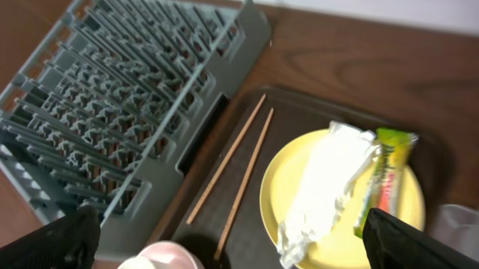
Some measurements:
Prompt: How far forward of the tool tip is the yellow plate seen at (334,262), along the tool axis?
Response: 15.4 cm

Prompt: fingertips to the brown tray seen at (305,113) under 10 cm?
Response: no

Prompt: I need to line up with the yellow plate. How far sideways?
Response: right by 12.6 cm

